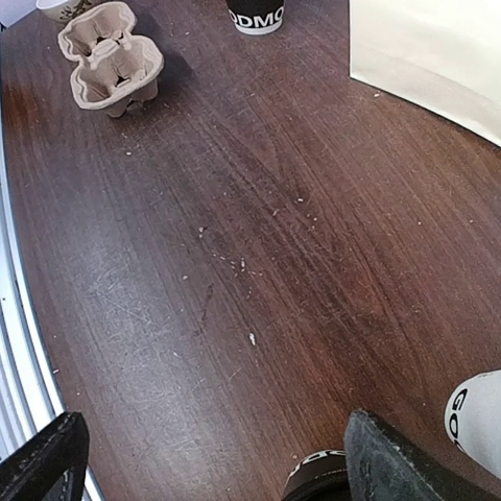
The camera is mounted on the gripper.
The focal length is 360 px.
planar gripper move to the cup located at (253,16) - 4.6 cm right, 19.3 cm up
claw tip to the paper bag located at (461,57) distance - 32.4 cm
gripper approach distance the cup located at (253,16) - 36.4 cm
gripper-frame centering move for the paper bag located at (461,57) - 20.9 cm right, 14.7 cm up
